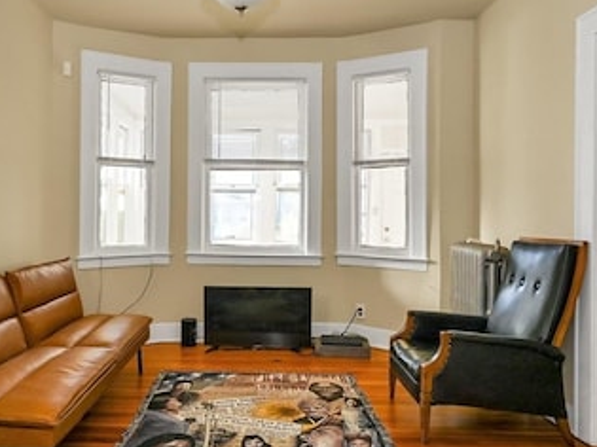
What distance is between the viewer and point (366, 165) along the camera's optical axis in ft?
15.8

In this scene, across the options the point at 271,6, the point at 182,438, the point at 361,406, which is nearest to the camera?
the point at 182,438

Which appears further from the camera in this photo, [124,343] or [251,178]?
[251,178]

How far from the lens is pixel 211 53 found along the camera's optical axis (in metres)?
4.79

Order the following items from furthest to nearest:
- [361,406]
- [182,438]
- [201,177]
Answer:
[201,177] → [361,406] → [182,438]

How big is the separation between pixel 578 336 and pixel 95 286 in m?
3.54

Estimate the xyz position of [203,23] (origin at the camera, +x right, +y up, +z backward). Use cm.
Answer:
(-79, 164, -440)

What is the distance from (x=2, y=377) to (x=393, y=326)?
321 cm

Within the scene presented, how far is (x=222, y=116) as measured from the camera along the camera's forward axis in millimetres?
4888

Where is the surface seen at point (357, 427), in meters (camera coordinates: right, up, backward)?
(0.32, -1.13, -3.01)

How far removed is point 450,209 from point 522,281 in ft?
4.25

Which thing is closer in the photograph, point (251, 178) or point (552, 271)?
point (552, 271)

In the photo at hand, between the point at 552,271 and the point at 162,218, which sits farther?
the point at 162,218

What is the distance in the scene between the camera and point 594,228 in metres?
2.92

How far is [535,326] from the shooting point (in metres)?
2.99

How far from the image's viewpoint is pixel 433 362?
9.36 ft

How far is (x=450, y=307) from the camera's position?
168 inches

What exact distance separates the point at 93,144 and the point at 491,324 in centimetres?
335

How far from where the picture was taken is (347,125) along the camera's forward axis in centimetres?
484

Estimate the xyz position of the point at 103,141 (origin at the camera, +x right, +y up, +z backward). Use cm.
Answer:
(-169, 71, -452)

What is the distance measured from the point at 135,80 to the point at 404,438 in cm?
360

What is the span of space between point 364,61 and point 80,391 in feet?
11.9

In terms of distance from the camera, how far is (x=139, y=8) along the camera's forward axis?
4030mm
